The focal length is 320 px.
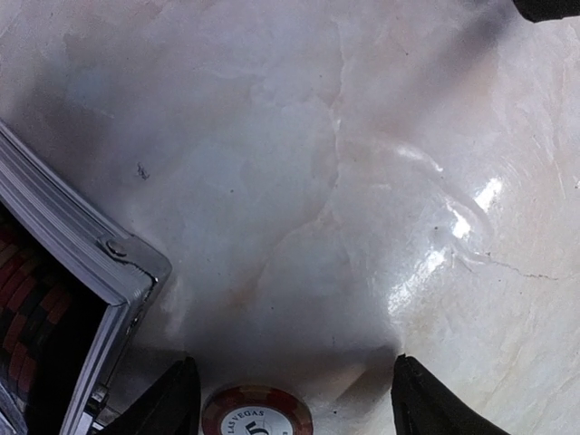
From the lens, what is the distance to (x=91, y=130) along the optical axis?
0.09 metres

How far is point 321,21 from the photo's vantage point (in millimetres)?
85

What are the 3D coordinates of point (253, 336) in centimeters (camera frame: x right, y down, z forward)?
(-1.2, 3.7, 9.5)

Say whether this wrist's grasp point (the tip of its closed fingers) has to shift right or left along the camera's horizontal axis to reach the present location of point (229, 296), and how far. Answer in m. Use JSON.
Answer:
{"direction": "left", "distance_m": 0.020}

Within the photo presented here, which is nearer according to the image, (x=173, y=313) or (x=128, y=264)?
(x=128, y=264)

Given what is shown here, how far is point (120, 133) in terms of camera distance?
87 mm

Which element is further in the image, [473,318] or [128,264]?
[473,318]

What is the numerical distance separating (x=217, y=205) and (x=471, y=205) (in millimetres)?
79

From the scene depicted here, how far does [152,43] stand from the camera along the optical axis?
0.08 meters

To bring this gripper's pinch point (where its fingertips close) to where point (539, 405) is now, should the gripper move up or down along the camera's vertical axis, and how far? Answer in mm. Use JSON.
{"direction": "down", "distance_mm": 41}

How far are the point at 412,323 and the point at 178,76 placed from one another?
10.7 cm

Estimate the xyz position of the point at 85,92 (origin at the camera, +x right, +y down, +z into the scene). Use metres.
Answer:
(-0.068, -0.041, 0.085)

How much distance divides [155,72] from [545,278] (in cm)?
15.7

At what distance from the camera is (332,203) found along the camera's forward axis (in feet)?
0.30

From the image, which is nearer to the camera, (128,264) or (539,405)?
(128,264)

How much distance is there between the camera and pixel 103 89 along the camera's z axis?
3.36 inches

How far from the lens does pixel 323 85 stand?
0.286 feet

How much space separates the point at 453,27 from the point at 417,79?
27 millimetres

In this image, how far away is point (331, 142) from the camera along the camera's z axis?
3.50 inches

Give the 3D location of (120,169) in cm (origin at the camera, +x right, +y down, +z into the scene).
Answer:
(-5.2, -1.5, 8.8)

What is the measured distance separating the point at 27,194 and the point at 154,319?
2.16 inches

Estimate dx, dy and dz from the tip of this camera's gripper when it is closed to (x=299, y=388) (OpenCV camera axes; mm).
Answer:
(2, 6, 3)

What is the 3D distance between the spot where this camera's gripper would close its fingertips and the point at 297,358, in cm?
0.6

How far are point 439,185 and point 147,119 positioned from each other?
91 mm

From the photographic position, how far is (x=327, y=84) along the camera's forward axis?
8.7 centimetres
